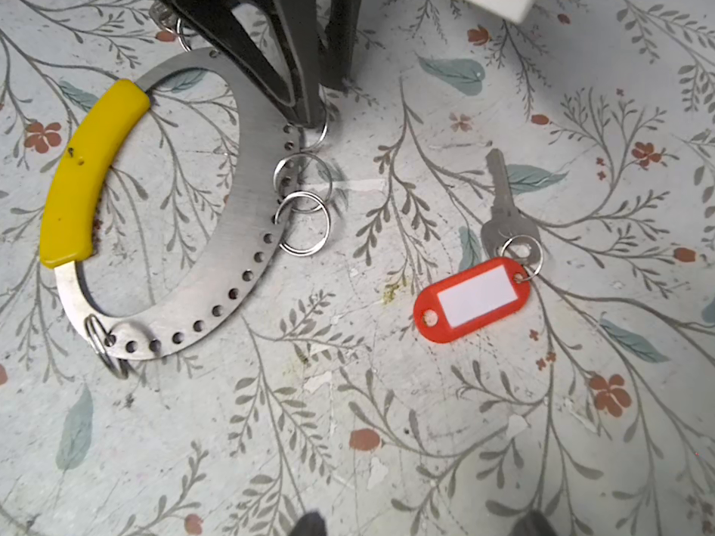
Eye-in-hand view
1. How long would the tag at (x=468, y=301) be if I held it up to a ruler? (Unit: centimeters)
~4.9 centimeters
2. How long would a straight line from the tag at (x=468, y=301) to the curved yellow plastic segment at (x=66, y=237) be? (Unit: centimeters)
~15.6 centimeters
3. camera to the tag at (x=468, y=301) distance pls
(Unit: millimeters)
~201 millimeters
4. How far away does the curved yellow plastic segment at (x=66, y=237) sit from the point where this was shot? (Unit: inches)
~7.7 inches
